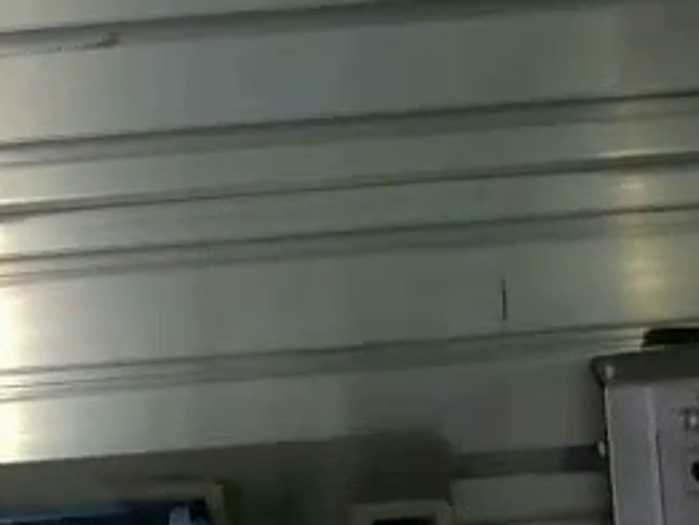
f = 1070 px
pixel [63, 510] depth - 13.6 inches
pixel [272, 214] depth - 14.8 inches
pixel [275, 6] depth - 15.3 inches
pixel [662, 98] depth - 16.0 inches
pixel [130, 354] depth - 14.3 inches
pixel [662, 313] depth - 15.5 inches
